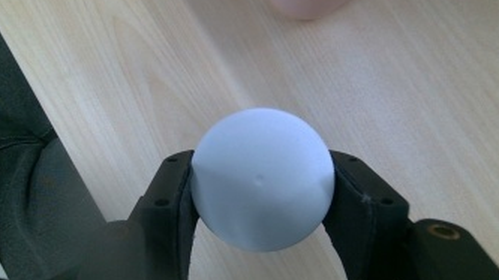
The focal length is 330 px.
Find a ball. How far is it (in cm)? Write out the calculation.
Pixel: (262, 177)
Endpoints: (191, 179), (333, 179)
Span in pixels = 333 - 191 = 142 px
Real span ~ 4.0 cm
Distance from the camera = focal length * real span / span in pixels = 330 * 4.0 / 142 = 9.3 cm
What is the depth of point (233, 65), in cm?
18.4
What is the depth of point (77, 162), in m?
0.203
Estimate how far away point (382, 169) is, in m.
0.177
